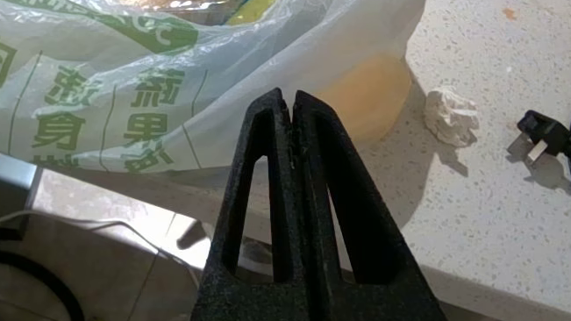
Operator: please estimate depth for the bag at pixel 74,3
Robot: 12.4 inches
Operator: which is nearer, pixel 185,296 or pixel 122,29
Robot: pixel 122,29
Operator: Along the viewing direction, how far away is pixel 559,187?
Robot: 16.7 inches
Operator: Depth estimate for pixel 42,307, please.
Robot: 44.3 inches
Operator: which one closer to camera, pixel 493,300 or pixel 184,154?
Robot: pixel 184,154
